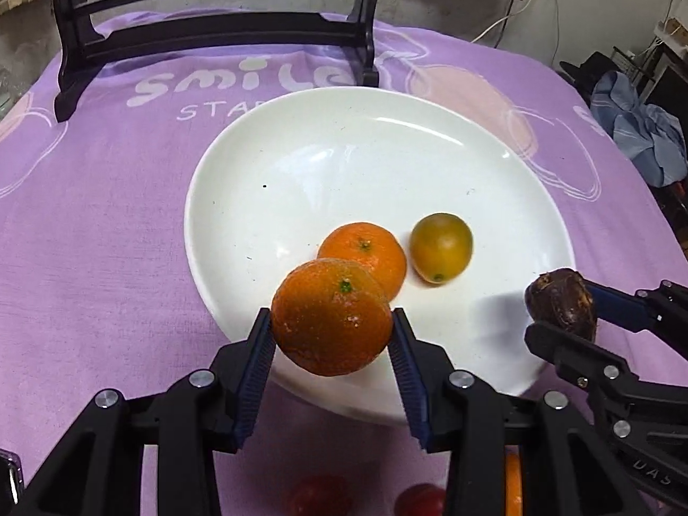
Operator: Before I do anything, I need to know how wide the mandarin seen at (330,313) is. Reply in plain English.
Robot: The real width of the mandarin seen at (330,313) is roughly 1.6 inches.
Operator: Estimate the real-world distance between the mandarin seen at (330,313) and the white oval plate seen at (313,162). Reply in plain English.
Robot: The distance separating the mandarin seen at (330,313) and the white oval plate seen at (313,162) is roughly 6.2 inches.
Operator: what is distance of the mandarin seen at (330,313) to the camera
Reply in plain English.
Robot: The distance from the camera to the mandarin seen at (330,313) comes out to 3.9 inches.
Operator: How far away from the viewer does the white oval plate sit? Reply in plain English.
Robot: The white oval plate lies at roughly 9.3 inches from the camera.
